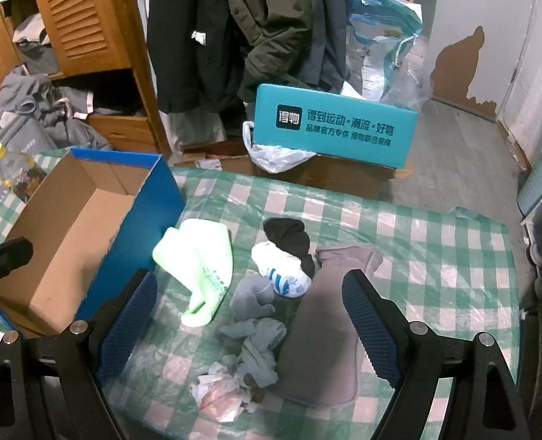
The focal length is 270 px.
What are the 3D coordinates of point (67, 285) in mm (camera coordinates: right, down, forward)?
(-331, 116, 335)

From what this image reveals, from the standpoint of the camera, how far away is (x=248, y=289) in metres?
0.305

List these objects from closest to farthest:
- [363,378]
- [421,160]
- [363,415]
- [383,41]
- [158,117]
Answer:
[363,415] < [363,378] < [383,41] < [158,117] < [421,160]

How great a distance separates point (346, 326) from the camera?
28.6 cm

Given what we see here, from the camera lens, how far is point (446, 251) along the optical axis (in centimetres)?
36.8

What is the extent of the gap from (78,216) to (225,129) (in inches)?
24.59

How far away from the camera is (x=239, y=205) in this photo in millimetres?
415

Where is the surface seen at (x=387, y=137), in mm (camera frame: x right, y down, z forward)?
(250, -171, 508)

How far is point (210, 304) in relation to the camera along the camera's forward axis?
0.317m

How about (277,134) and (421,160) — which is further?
(421,160)

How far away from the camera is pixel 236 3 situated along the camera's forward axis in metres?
0.450

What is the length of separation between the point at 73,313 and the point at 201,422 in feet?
0.829

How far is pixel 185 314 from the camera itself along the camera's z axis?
0.314 m

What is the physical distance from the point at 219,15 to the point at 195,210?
43.2cm

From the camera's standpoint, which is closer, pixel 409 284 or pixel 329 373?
pixel 329 373

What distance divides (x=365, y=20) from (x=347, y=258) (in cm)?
47.7

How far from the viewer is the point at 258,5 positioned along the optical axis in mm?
471
